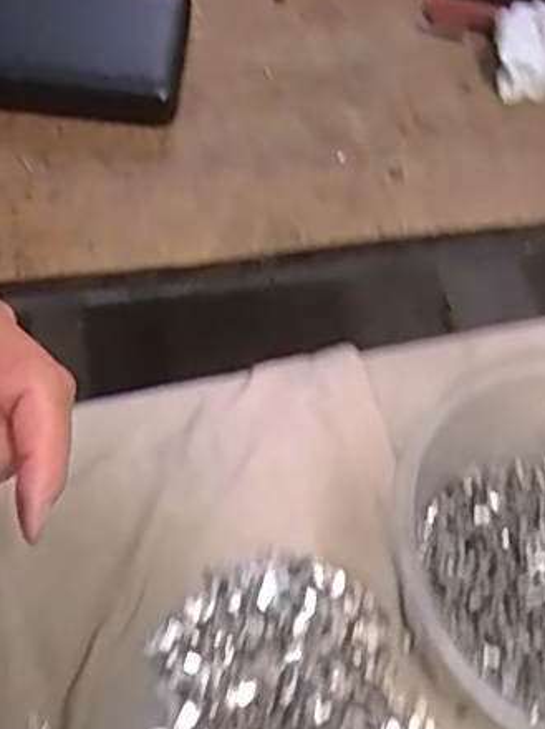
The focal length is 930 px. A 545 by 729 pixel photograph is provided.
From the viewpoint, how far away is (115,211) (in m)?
0.42

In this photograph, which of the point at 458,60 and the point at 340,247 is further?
the point at 458,60

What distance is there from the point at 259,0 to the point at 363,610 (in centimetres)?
31.6

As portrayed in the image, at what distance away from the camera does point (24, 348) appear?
0.864 ft

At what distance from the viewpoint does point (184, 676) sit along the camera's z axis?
0.35 metres

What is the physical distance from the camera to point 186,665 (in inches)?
13.77

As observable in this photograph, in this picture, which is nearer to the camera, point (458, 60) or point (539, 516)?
point (539, 516)

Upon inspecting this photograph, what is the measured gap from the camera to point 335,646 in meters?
0.36

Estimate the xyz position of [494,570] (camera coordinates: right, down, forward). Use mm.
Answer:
(85, 79, 367)

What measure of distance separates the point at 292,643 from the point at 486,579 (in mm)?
78

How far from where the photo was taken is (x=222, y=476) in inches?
15.35

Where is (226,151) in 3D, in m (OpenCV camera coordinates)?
(-0.022, -0.102, 0.444)

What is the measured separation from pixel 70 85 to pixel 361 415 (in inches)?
8.21

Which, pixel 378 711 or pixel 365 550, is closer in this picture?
pixel 378 711

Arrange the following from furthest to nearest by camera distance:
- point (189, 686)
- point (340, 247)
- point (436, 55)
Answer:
1. point (436, 55)
2. point (340, 247)
3. point (189, 686)

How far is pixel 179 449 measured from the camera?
0.39 meters

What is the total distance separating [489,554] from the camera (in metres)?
0.37

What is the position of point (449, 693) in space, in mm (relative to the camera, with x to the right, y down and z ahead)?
(66, 124, 363)

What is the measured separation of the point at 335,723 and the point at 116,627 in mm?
87

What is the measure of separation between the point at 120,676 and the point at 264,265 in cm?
18.3

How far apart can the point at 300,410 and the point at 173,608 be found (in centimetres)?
10.6

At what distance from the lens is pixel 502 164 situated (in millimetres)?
454

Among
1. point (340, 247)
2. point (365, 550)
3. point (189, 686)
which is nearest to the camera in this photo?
point (189, 686)
